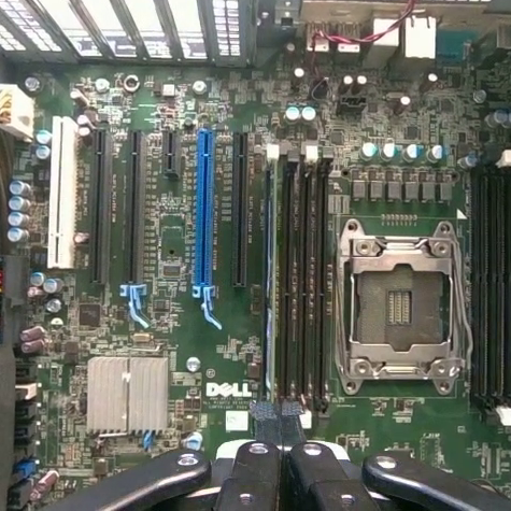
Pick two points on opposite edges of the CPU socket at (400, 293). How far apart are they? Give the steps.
Physical size ≈ 8.5 cm
Opposite edges: (400, 237), (400, 379)
Apparent size = 379 - 237 = 142 px
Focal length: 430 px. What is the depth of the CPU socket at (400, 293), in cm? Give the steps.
Depth = focal length · physical size / apparent size = 430 · 8.5 / 142 = 25.7 cm
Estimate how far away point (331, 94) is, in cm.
26.0
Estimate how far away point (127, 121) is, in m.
0.257
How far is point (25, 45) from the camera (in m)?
0.238
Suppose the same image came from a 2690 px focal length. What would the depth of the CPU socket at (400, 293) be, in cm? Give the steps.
Depth = focal length · physical size / apparent size = 2690 · 8.5 / 142 = 161.0 cm
